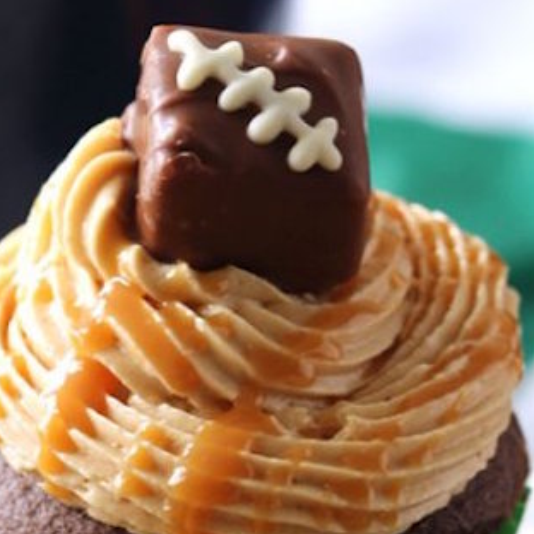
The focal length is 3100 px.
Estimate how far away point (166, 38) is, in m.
0.347
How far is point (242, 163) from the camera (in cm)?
34.1
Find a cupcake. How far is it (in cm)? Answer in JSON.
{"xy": [226, 464], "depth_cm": 33.9}
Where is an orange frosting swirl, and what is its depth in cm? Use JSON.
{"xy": [233, 372], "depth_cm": 34.5}
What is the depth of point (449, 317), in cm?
35.9
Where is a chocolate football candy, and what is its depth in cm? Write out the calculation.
Pixel: (250, 153)
Edge pixels: (168, 26), (336, 283)
Size in the image = √((336 − 168)² + (283 − 26)²) = 307 px
Physical size ≈ 3.4 cm
Distance from the camera = focal length × physical size / size in the image = 3100 × 3.4 / 307 = 34.3 cm
